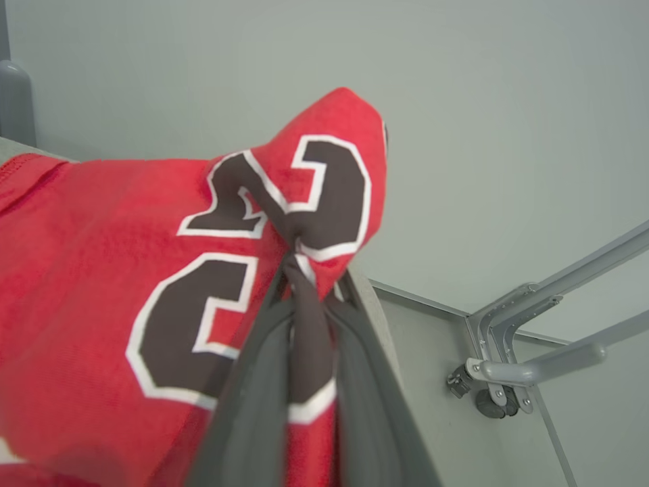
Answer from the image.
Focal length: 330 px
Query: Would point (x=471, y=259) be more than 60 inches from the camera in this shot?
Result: No.
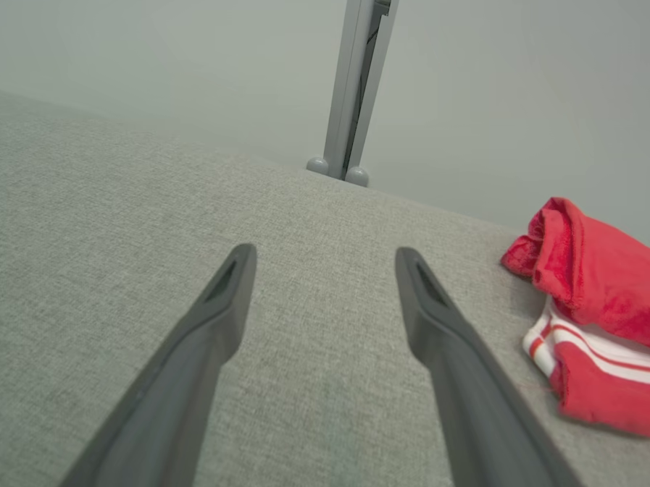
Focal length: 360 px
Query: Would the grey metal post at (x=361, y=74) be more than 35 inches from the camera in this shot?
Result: No.
